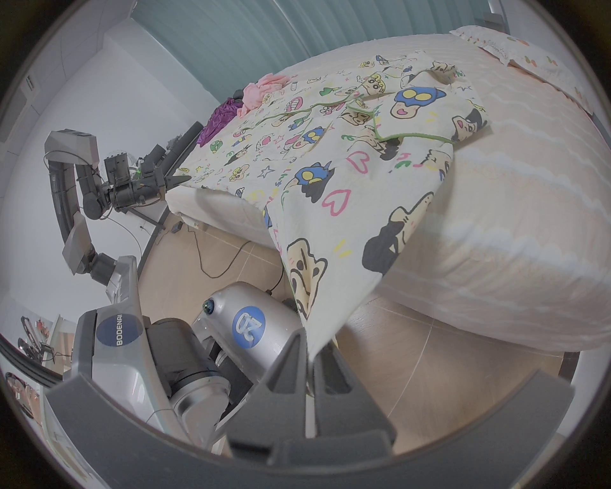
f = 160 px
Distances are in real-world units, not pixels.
Going straight from the spot at [440, 350] to the spot at [441, 220] covers 46.9 centimeters.
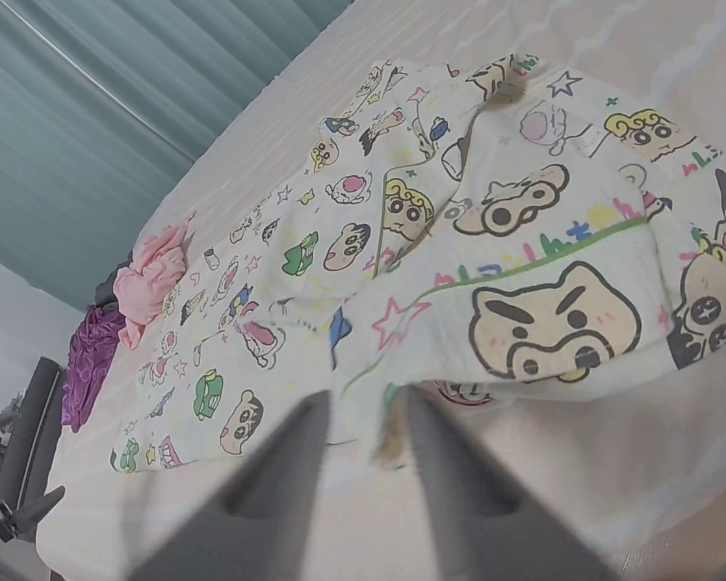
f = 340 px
Going straight from the spot at [143, 221] to the spot at [244, 136] covers 131.8 centimeters.
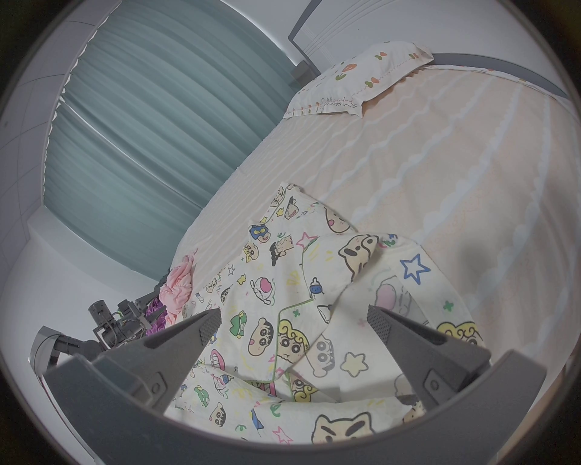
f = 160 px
Going straight from the spot at [357, 205] to the spot at [160, 219] covers 204.9 centimeters.
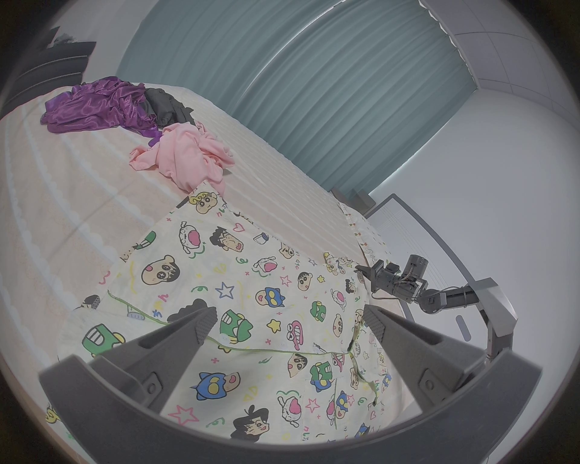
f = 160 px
Going straight from the spot at [166, 172] to the spot at [371, 194] covers 184.2 centimeters.
